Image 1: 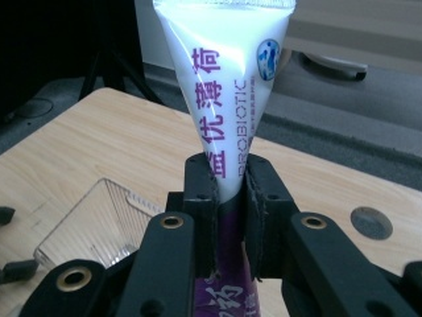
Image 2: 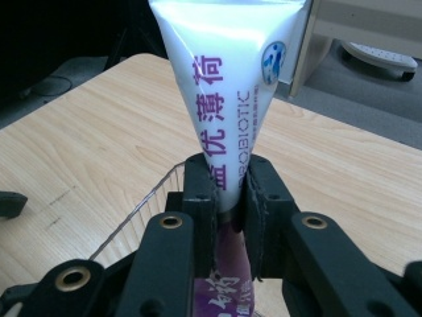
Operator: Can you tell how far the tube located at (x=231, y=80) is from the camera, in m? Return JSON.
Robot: {"answer_m": 0.069}
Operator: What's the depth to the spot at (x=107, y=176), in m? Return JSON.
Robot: {"answer_m": 0.298}
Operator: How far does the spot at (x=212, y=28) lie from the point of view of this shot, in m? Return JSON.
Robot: {"answer_m": 0.066}
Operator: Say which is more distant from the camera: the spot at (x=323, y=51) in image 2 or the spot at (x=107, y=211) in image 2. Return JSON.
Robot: {"answer": "spot at (x=323, y=51) in image 2"}
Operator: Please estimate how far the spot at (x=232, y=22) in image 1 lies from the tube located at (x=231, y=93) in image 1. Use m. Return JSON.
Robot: {"answer_m": 0.017}
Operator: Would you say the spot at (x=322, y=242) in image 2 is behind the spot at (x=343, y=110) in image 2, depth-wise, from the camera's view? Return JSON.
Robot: {"answer": false}
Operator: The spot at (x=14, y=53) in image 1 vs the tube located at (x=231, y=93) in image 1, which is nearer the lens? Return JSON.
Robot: {"answer": "tube located at (x=231, y=93) in image 1"}
